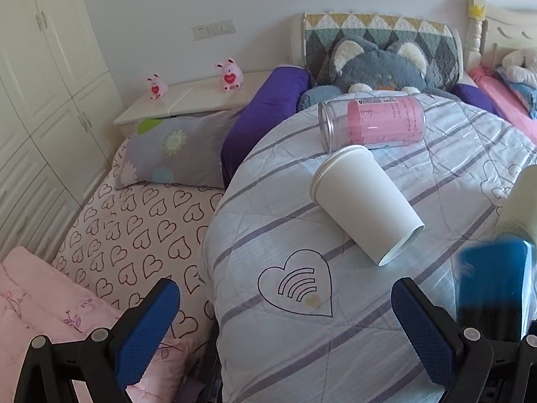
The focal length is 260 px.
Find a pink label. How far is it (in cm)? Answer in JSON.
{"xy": [372, 122], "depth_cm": 28.3}
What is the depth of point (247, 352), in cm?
18.7
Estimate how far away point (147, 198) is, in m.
0.995
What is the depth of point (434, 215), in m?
0.241
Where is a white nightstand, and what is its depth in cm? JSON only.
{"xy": [189, 100], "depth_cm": 118.3}
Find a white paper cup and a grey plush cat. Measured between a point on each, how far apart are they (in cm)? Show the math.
White paper cup: at (366, 203), depth ≈ 19.9 cm
Grey plush cat: at (380, 67), depth ≈ 77.9 cm
Gap in the image plane ≈ 57.8 cm
Depth gap = 77.9 - 19.9 = 58.0 cm
Straight-line distance = sqrt(gap in the image plane^2 + depth gap^2) = sqrt(57.8^2 + 58.0^2) = 81.9 cm
